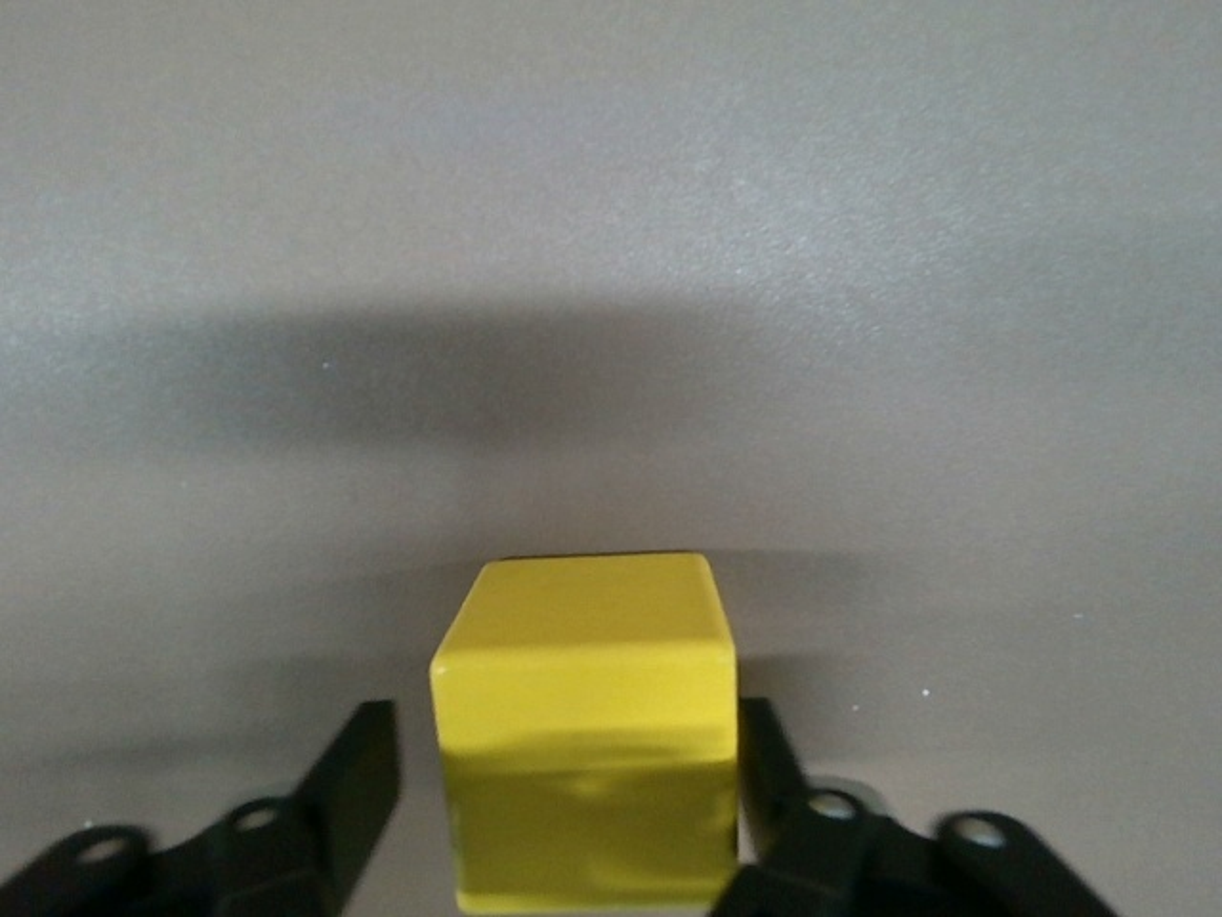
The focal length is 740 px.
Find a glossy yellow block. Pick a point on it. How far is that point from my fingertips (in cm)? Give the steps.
Where the fingertips would meet: at (567, 730), depth ≈ 16.4 cm
Glossy yellow block: at (583, 673), depth ≈ 12.0 cm
Forward = object depth - fingertip depth = 12.0 - 16.4 = -4.4 cm
Right of the fingertips ≈ 0.6 cm
Down from the fingertips ≈ -2.5 cm
Straight-line distance = √(forward² + right² + down²) = √((-4.4)² + 0.6² + (-2.5)²) = 5.1 cm
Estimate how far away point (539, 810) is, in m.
0.124
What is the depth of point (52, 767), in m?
0.180
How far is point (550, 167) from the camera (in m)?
0.150
